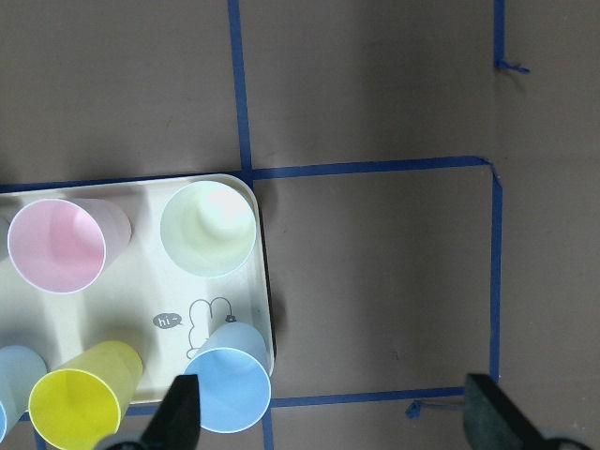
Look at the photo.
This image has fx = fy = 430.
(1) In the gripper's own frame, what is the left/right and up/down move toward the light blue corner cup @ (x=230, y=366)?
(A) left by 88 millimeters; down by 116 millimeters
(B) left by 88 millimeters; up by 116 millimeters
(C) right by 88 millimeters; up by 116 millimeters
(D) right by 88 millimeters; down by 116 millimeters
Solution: (A) left by 88 millimeters; down by 116 millimeters
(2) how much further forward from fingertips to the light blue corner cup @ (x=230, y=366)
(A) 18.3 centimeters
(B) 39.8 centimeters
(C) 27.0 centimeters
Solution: (C) 27.0 centimeters
